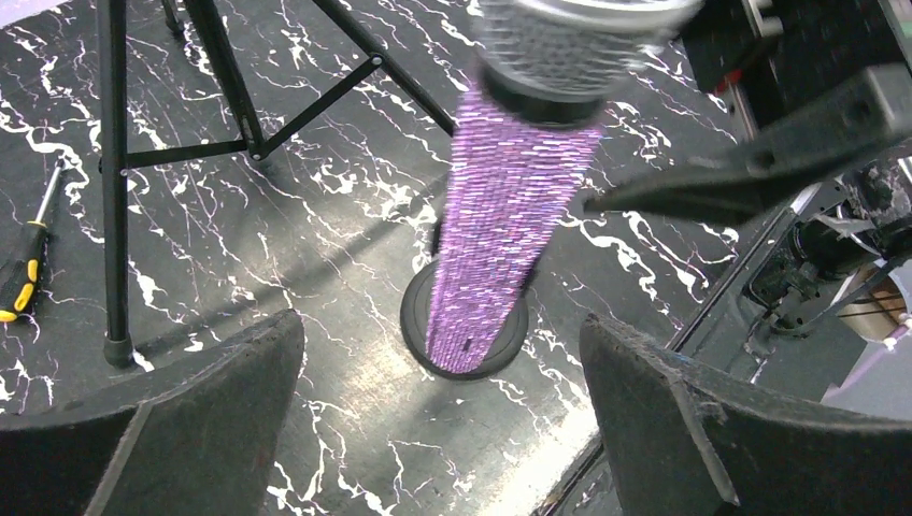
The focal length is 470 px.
gap between jaw tips and the tall black tripod in centimetres? A rough figure will do. Just the number.
Answer: 25
What lateral offset separates the yellow-and-black screwdriver from the gripper's fingertips in centimetres? A rough figure will do. Just the number. Use signs: + is right.
Answer: -34
Tell me the distance between the camera and the yellow-and-black screwdriver. Answer in centimetres. A rough figure will do. Just the number.
Answer: 37
